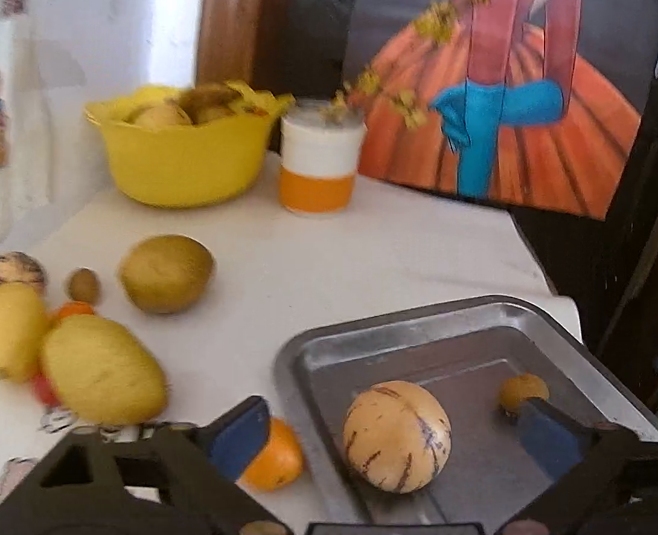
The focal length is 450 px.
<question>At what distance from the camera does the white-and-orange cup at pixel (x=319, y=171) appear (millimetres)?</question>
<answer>Maybe 424 mm.</answer>
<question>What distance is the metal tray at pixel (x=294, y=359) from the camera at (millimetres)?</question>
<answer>Its depth is about 261 mm.</answer>
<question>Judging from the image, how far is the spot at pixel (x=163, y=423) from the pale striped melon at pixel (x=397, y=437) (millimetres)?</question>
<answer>About 124 mm.</answer>
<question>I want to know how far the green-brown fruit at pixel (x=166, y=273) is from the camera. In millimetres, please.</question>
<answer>About 274 mm from the camera.</answer>
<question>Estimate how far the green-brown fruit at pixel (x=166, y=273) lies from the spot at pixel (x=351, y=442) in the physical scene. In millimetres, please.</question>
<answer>I get 159 mm.</answer>
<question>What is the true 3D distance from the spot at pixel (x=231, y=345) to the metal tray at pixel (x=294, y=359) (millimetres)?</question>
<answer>They're about 48 mm apart.</answer>
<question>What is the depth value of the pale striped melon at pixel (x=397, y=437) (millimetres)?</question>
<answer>Somewhere near 180 mm.</answer>
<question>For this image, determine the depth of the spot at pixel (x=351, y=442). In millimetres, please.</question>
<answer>192 mm, roughly.</answer>
